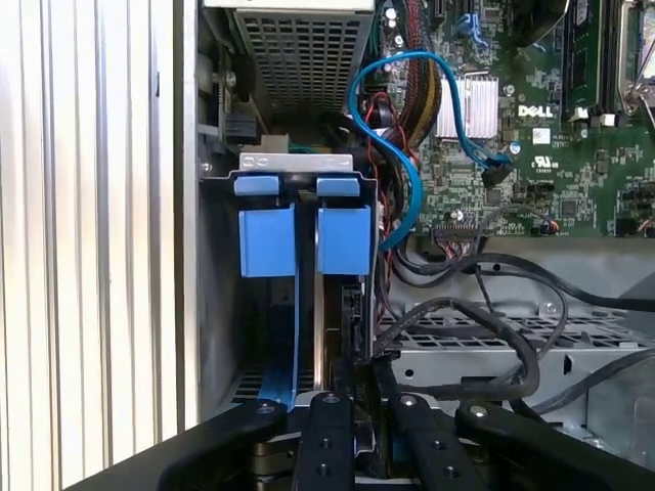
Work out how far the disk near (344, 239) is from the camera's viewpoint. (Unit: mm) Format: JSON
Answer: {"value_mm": 160}
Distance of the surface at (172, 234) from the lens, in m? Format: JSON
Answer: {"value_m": 0.307}
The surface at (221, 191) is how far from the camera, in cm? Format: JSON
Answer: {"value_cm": 16.5}
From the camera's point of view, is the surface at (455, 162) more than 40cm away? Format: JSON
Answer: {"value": false}
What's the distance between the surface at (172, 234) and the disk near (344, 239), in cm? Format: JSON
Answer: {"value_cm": 19.3}
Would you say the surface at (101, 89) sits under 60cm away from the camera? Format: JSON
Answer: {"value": true}
